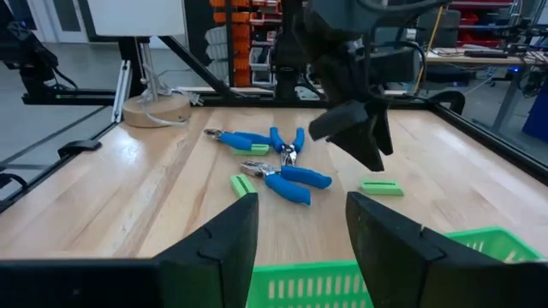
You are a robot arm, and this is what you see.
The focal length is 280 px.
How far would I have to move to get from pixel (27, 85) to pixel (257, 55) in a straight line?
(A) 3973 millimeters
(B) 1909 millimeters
(B) 1909 millimeters

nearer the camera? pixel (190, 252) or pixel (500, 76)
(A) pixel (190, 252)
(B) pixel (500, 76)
(A) pixel (190, 252)

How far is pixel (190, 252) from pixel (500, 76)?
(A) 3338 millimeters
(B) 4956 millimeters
(B) 4956 millimeters

